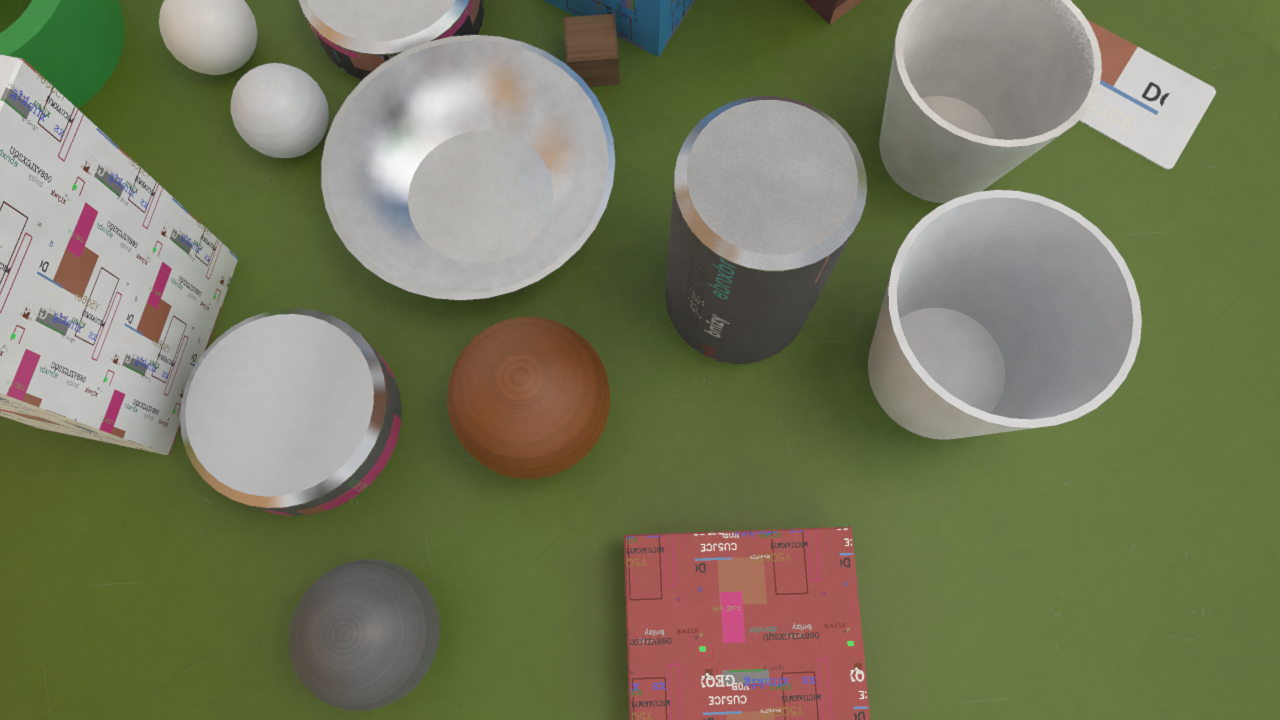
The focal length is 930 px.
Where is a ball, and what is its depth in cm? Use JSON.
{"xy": [364, 635], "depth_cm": 33.7}
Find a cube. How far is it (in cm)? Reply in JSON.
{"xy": [593, 48], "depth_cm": 44.1}
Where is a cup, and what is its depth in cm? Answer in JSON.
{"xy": [982, 90], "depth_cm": 44.5}
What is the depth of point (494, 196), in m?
0.442
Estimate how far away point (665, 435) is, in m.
0.414
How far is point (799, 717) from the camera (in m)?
0.356
